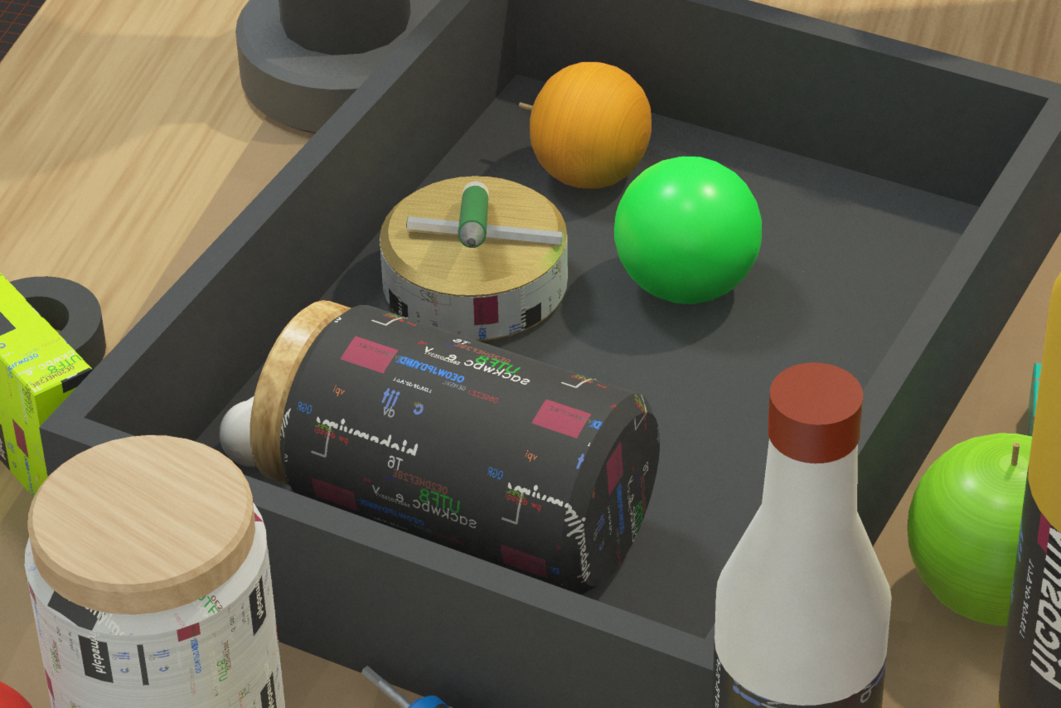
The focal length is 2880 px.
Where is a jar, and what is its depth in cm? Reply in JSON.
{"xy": [152, 580], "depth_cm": 99.7}
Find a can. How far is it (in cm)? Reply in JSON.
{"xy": [481, 276], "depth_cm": 127.9}
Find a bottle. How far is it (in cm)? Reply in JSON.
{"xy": [805, 564], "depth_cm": 95.4}
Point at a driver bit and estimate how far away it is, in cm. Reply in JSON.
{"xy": [491, 231], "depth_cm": 129.4}
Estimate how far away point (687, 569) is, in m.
1.188
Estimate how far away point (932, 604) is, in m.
1.175
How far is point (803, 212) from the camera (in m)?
1.365
